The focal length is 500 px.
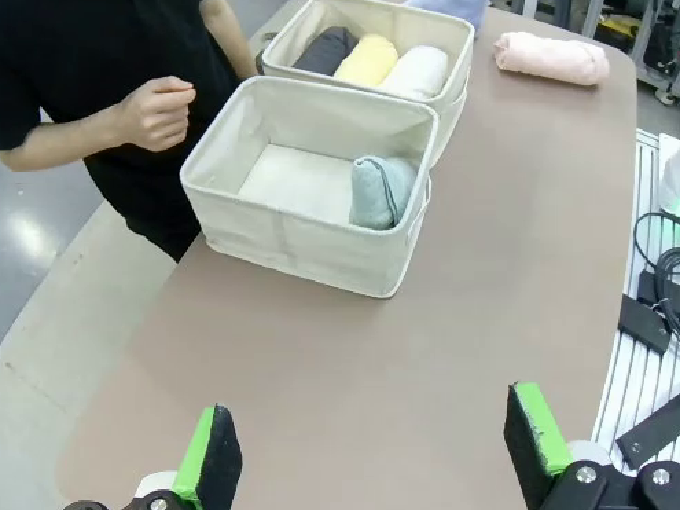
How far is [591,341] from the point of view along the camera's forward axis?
1.942 feet

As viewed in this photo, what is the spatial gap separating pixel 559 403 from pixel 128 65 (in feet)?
2.359

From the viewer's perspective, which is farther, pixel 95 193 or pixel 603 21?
pixel 603 21

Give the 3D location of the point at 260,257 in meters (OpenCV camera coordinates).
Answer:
(-0.105, 0.003, 0.654)

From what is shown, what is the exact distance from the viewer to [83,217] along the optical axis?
6.063 feet

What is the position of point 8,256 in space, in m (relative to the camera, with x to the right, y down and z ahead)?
(-1.381, 0.000, 1.767)

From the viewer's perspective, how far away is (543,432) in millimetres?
105

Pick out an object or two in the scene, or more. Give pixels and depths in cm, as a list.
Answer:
- light teal cone-shaped terry towel (382, 193): 53.1 cm
- dark grey rolled towel (323, 50): 79.3 cm
- pale yellow rolled towel (368, 62): 75.4 cm
- white rolled towel (416, 70): 73.8 cm

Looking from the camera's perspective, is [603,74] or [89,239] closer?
[603,74]

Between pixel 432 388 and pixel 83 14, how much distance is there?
64.1cm

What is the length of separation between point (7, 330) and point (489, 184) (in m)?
1.755

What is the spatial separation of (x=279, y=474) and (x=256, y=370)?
0.133 m

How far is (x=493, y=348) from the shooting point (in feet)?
1.955

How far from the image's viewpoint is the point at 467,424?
548mm

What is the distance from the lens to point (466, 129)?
789 millimetres

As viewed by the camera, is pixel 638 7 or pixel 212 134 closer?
pixel 212 134

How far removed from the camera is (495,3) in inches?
101.42

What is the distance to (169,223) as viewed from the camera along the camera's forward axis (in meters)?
0.908
